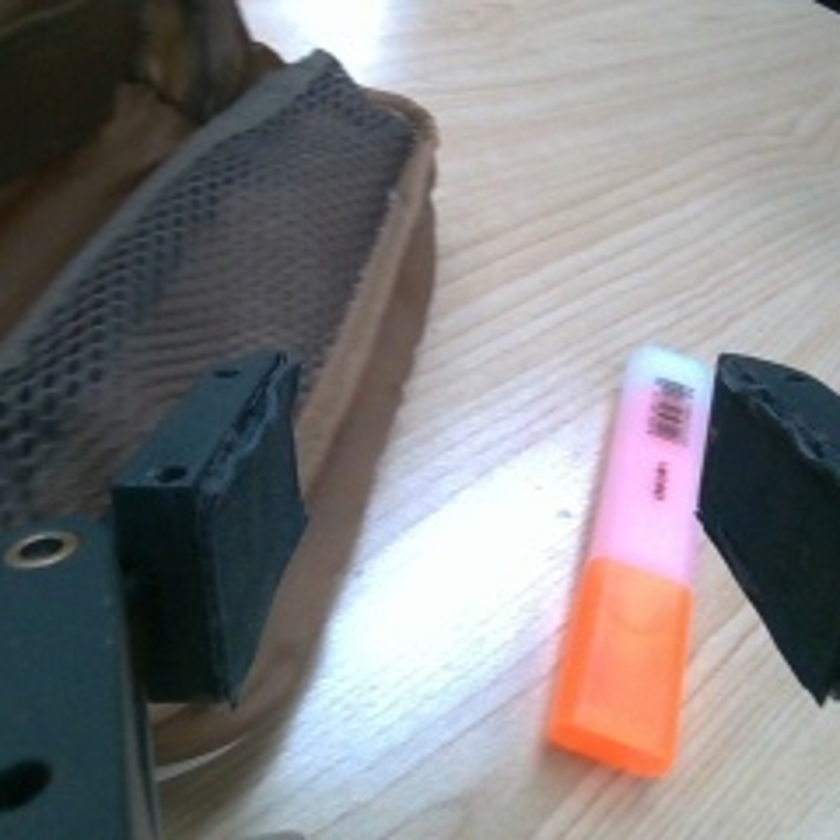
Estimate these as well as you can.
Operator: I need the width of the orange highlighter near column 617, row 698. (in inches)
Robot: 0.9 inches
Operator: The orange highlighter near column 617, row 698 — depth? (in inches)
Robot: 6.0 inches
